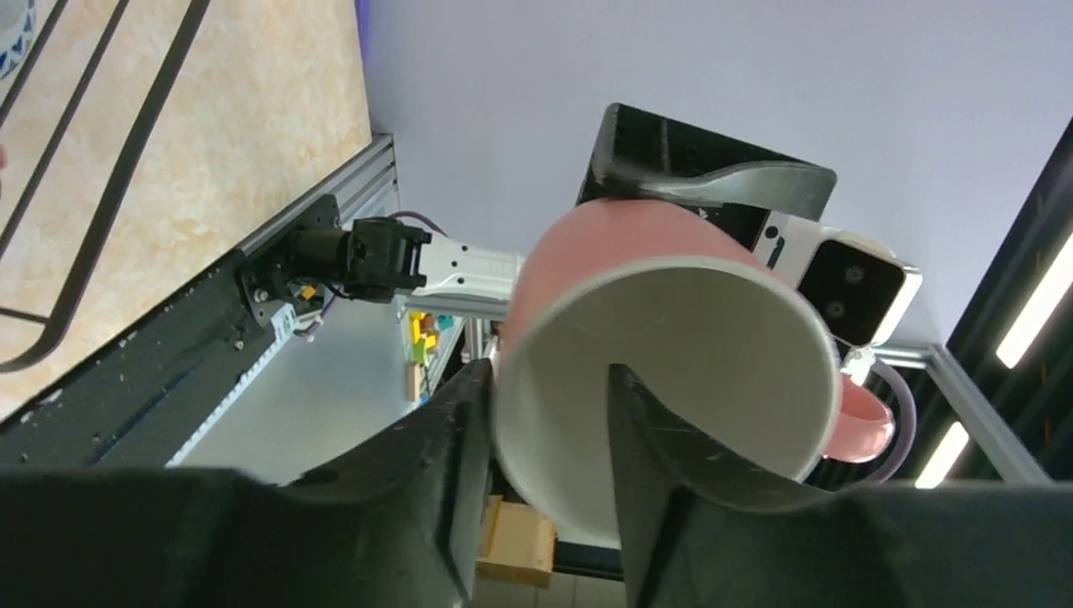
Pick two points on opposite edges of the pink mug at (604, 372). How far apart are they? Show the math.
Real span: about 7.6 cm
Edges: (494, 411), (808, 303)
Apparent span = sqrt((808 - 494)^2 + (411 - 303)^2) = 332 px
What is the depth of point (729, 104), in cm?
77.0
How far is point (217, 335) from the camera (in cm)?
49.8
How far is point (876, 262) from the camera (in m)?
0.245
